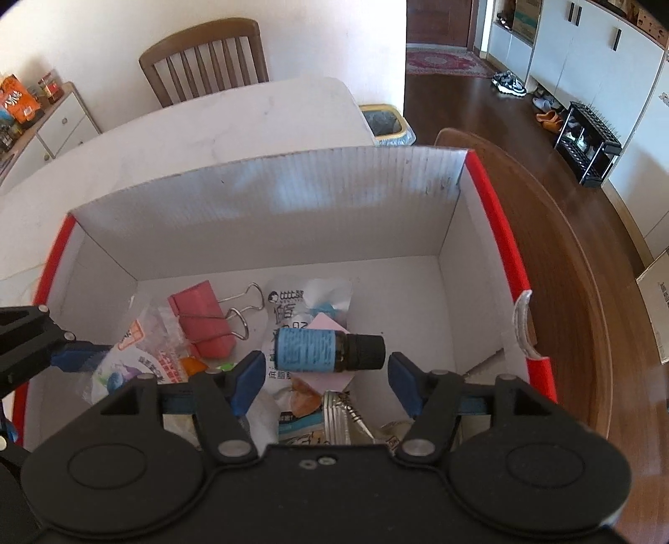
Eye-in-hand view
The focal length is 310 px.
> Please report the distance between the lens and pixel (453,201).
about 17.8cm
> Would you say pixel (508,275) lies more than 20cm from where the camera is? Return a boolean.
false
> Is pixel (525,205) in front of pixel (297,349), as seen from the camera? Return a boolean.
false
